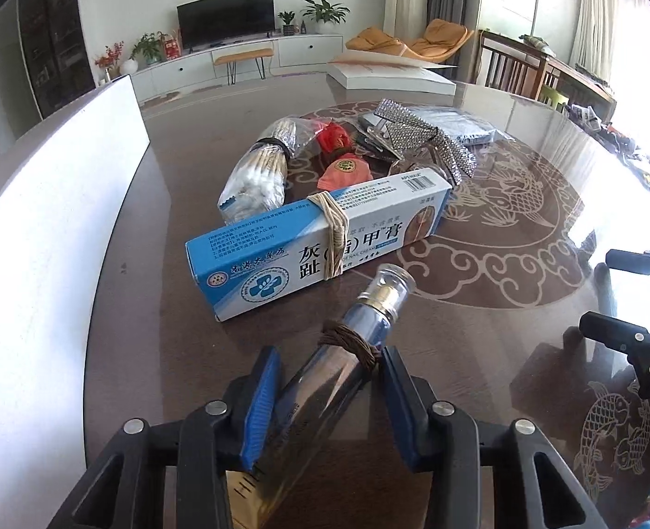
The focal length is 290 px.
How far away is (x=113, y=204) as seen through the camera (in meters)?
0.196

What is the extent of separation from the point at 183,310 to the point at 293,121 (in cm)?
17.6

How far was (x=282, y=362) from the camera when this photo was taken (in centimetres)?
12.9

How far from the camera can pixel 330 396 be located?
97mm

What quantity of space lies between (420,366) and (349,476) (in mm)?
62

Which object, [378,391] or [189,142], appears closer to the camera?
[378,391]

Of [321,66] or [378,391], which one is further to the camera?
[321,66]

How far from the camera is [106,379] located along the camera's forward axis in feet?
0.379

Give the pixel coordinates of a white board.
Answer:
[32, 261]

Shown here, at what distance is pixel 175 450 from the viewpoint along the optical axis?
59 millimetres

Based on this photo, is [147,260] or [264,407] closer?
[264,407]

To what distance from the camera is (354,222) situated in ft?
0.433

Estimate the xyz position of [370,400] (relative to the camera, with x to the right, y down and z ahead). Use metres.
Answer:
(0.021, 0.061, 0.117)

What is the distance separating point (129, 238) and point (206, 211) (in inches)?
2.63

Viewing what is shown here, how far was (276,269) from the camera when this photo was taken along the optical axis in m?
0.129

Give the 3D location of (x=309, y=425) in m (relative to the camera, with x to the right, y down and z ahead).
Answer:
(-0.005, 0.056, 0.089)

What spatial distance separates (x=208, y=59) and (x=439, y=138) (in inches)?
109.67

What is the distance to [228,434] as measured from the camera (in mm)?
66
